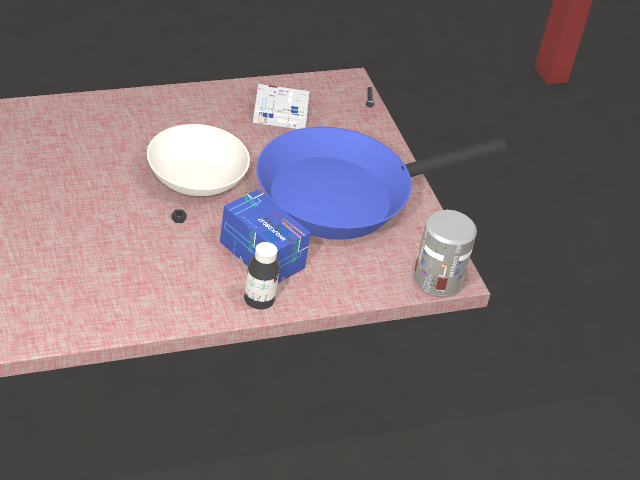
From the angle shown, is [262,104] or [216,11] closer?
[262,104]

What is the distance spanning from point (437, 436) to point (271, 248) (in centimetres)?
86.9

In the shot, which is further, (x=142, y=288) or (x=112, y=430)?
(x=112, y=430)

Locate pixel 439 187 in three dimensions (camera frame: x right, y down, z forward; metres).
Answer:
(0.270, -0.119, 3.303)

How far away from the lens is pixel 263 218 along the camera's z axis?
82.59 inches

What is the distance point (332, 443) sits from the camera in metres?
2.710

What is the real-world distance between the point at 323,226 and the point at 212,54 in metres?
1.507

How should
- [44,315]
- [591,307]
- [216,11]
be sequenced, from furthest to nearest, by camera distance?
[216,11], [591,307], [44,315]

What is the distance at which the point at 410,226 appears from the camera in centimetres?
223.9

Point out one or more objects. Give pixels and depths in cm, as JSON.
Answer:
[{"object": "box", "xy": [281, 106], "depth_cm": 237.6}, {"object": "can", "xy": [444, 252], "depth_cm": 207.1}]

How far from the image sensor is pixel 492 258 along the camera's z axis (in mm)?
3149

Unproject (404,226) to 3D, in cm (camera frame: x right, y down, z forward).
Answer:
(12.9, -2.1, 223.7)

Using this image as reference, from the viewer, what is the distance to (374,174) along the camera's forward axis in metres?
2.312

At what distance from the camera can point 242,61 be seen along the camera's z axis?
3.560 meters

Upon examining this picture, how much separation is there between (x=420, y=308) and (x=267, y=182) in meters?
0.319

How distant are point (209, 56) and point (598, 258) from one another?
1.067 m

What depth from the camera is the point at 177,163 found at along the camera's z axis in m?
2.269

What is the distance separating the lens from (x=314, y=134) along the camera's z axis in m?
2.317
